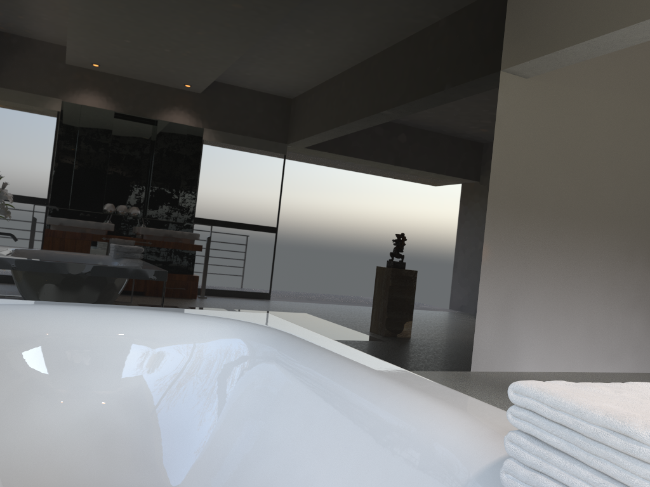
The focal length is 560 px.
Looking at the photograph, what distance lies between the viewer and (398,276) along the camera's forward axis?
13.0 feet

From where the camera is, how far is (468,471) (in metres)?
0.89

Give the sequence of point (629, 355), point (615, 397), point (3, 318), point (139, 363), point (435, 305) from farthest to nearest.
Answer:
point (629, 355) > point (435, 305) > point (139, 363) > point (3, 318) > point (615, 397)

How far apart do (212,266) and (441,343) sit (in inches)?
71.2

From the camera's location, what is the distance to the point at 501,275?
4.37m

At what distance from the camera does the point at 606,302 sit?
4894 mm

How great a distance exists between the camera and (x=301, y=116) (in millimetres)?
3619

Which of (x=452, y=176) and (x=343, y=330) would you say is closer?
(x=343, y=330)

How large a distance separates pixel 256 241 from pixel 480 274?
71.3 inches

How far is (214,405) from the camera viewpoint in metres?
1.79

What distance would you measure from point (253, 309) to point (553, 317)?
8.49 ft

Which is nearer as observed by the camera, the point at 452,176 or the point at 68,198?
the point at 68,198

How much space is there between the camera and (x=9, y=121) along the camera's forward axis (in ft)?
9.56

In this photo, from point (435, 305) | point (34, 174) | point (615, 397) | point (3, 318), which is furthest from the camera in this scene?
point (435, 305)

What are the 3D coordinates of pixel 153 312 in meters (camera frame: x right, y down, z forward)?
(-0.60, 0.27, 1.99)

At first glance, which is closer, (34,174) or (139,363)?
(139,363)

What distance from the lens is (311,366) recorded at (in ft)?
4.91

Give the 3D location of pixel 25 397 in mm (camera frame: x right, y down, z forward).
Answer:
(-898, 478, 1686)

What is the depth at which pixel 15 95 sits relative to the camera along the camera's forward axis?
293cm

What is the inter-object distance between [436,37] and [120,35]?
2173 mm

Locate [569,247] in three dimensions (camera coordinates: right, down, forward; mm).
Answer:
(2037, 81, 4685)

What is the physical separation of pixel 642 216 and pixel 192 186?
404 centimetres

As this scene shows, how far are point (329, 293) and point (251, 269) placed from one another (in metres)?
0.56
